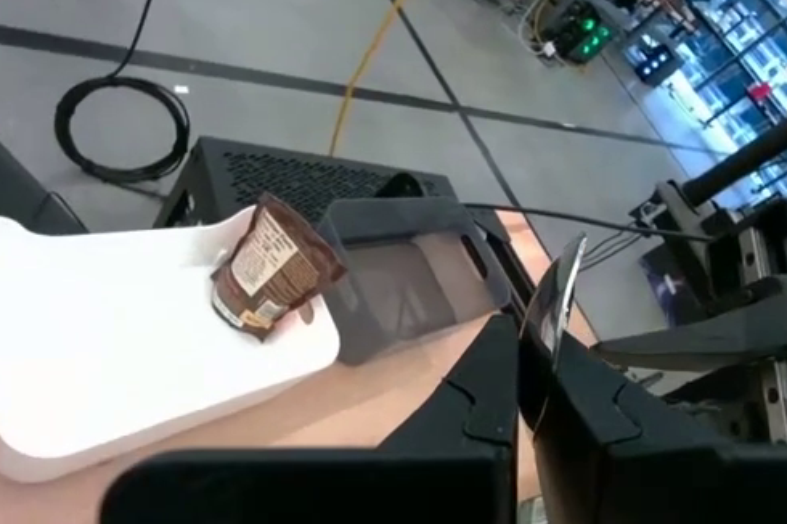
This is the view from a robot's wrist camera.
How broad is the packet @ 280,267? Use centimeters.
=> 6.8 centimeters
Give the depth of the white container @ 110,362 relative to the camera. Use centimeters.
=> 34.6 centimeters
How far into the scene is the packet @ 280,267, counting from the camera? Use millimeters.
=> 375 millimeters
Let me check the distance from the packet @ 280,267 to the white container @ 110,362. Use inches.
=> 4.9 inches
